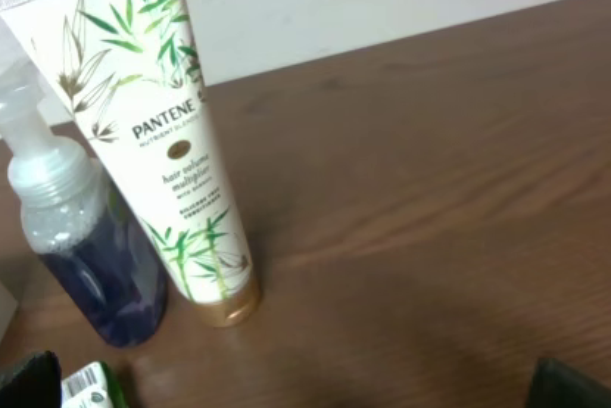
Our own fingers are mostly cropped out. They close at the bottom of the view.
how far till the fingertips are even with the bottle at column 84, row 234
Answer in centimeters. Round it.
16 cm ahead.
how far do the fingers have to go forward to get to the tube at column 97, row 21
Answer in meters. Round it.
0.14 m in the pointing direction.
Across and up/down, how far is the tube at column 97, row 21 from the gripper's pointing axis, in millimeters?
In the gripper's own frame, pointing the fingers straight at the tube at column 97, row 21 calls for a shift of 80 mm to the left and 65 mm up.
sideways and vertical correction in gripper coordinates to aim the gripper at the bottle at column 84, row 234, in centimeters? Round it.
The in-plane displacement from the gripper axis to the bottle at column 84, row 234 amounts to 11 cm to the left and 4 cm down.
